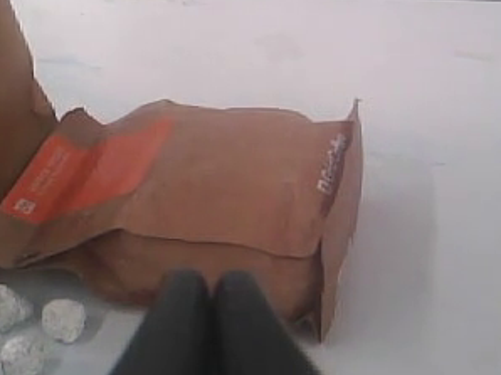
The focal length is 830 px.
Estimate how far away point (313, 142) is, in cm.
41.2
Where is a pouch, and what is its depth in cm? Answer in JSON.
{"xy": [182, 192], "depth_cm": 39.4}
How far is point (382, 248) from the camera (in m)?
0.425
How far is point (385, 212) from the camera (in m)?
0.451
